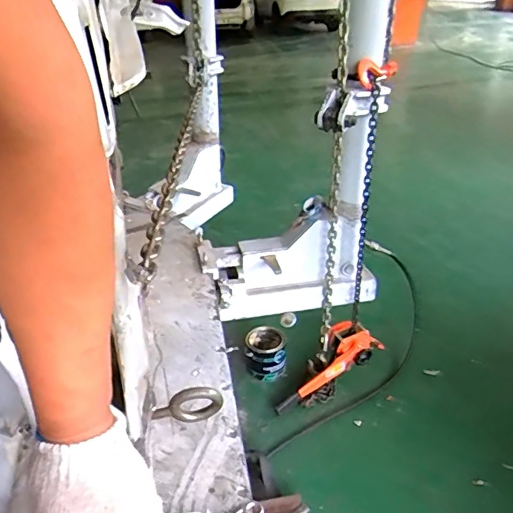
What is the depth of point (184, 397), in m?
0.638
